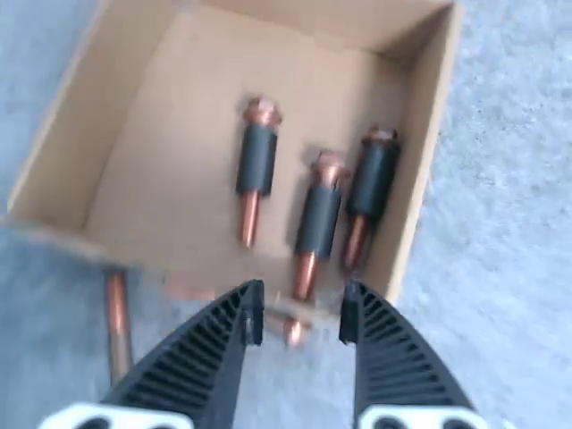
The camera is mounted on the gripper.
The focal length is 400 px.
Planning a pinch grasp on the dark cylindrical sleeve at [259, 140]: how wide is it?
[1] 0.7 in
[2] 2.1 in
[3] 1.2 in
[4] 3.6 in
[1]
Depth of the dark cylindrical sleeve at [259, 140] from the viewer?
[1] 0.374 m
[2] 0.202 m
[2]
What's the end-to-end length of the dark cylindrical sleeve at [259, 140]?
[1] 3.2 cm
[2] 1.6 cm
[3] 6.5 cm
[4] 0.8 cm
[1]
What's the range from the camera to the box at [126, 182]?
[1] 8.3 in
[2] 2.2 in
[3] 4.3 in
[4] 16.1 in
[1]
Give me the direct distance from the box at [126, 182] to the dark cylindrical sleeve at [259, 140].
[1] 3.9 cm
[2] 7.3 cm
[2]
